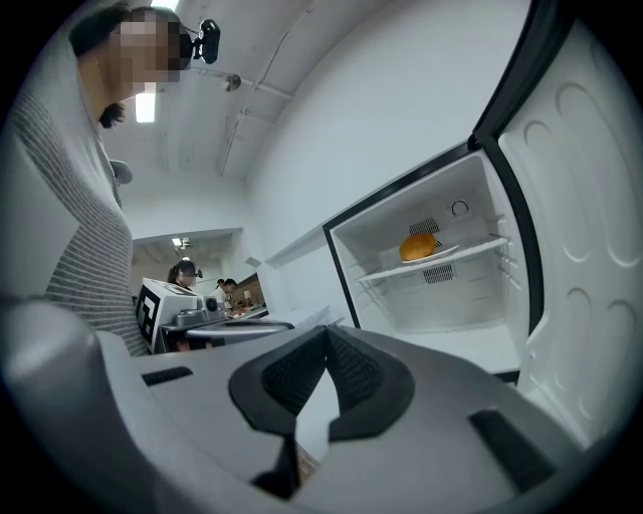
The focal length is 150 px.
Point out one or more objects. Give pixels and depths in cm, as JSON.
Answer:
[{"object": "bun", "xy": [419, 247], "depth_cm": 32.7}]

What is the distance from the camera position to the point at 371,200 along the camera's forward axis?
1.016 ft

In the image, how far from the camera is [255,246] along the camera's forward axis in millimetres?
2282

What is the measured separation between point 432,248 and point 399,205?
0.130 metres

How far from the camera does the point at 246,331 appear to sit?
116mm

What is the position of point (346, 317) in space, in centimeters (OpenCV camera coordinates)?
(20.4, 60.2, 137.7)

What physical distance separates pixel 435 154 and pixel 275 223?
1710 millimetres

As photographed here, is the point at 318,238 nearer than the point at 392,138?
No

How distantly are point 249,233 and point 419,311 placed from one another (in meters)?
2.459

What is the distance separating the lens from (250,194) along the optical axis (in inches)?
91.55

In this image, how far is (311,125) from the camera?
115.4 centimetres

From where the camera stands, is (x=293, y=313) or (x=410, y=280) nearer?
(x=410, y=280)

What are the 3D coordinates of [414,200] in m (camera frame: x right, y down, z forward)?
(0.219, -0.133, 0.329)

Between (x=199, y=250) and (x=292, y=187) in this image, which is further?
(x=199, y=250)

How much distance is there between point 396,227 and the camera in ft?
1.569

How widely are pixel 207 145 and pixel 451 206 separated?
2934 millimetres

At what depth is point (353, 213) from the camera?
0.345m

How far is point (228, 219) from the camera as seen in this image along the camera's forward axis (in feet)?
7.085
